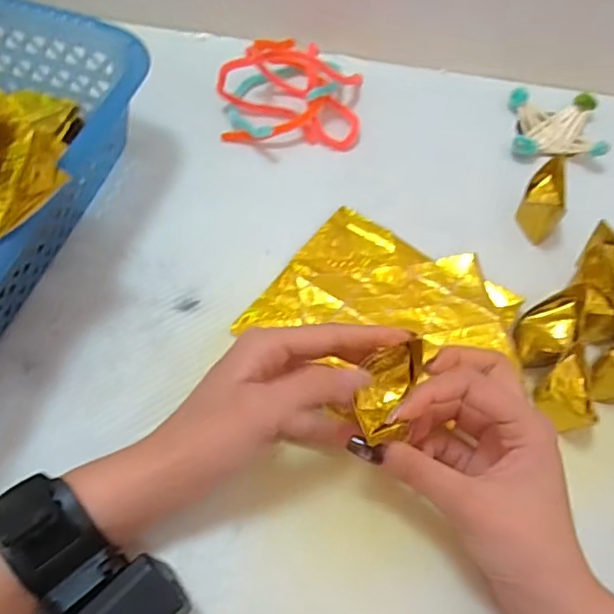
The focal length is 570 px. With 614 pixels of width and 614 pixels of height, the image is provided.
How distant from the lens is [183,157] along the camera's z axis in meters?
0.448

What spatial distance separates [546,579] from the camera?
25.2cm

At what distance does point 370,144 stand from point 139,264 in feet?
0.699

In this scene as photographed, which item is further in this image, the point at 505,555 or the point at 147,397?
the point at 147,397

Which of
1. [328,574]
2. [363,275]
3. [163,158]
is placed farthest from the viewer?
[163,158]

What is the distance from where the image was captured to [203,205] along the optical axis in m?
0.428

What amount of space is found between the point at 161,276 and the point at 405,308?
0.553ft

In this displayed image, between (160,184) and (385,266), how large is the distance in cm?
18.1

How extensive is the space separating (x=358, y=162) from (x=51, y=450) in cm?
31.0

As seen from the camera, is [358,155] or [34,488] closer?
[34,488]

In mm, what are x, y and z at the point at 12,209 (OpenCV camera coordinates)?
(-159, -53, 307)

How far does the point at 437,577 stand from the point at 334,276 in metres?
0.198

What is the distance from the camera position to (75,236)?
39.7cm

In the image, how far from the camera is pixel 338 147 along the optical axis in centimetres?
47.1

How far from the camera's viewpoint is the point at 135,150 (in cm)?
43.8

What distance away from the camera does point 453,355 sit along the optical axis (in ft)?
1.049

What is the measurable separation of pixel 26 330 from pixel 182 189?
152 mm

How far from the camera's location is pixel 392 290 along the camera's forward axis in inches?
15.56

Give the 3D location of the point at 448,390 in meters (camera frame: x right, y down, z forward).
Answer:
(0.070, 0.042, 0.282)

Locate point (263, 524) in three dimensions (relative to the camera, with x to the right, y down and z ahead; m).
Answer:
(-0.023, 0.118, 0.309)

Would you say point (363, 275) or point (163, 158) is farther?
point (163, 158)

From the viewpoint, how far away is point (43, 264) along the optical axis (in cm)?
36.4

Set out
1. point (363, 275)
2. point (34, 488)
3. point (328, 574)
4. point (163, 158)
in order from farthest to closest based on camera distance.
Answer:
point (163, 158) → point (363, 275) → point (328, 574) → point (34, 488)
